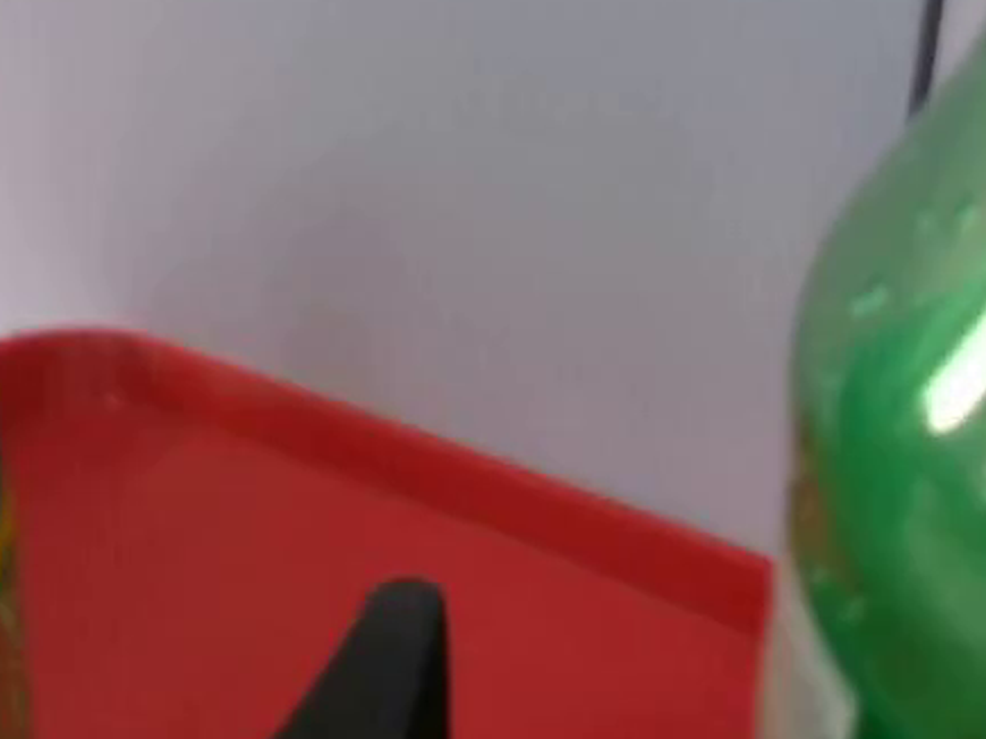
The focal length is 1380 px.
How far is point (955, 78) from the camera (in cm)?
22.4
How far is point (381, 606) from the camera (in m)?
0.109
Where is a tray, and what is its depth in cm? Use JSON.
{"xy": [216, 515], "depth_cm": 32.0}
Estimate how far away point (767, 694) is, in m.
0.279
